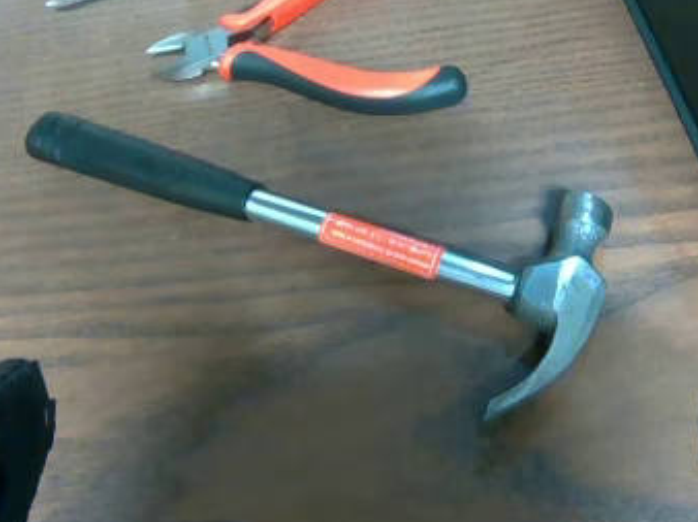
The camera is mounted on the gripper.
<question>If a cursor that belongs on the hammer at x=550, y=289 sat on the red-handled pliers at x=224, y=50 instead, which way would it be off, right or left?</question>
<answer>left</answer>
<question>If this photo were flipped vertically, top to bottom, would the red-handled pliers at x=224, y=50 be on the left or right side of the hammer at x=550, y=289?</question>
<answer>left</answer>
